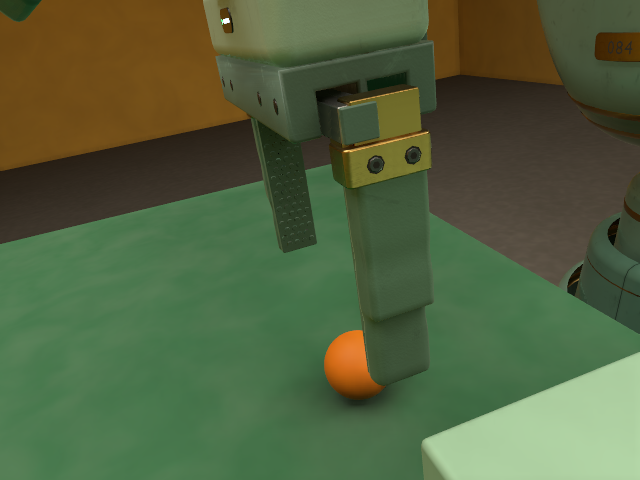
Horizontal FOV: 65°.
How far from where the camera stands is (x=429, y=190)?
2.592 m

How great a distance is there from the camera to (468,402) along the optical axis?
24.0 centimetres

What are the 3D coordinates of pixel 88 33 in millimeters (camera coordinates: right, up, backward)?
(-2085, 1860, -4536)

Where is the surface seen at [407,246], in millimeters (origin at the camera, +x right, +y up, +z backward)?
(25, -2, -147)

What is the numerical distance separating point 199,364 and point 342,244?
16.6cm

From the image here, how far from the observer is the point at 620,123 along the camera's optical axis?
48.6 centimetres

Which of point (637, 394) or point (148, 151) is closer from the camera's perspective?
point (637, 394)

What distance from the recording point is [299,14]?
12.7 centimetres

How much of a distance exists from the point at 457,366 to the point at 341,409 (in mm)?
66

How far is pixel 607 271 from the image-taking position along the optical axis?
58.0 cm

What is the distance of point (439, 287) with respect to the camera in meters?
0.336

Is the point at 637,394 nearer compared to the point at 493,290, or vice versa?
the point at 637,394

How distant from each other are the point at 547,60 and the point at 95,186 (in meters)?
4.003

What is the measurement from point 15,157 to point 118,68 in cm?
126.7

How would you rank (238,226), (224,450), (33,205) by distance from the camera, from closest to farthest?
1. (224,450)
2. (238,226)
3. (33,205)

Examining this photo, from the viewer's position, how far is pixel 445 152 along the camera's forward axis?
10.351ft

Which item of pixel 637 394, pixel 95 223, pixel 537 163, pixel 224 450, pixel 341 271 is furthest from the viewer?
pixel 537 163

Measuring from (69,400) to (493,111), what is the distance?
162.38 inches

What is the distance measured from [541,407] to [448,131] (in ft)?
12.075

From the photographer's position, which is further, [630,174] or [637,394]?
[630,174]

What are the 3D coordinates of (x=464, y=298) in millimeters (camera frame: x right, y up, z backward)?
(92, -37, -320)

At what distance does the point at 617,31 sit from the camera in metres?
0.445

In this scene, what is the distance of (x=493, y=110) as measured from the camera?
399.4cm
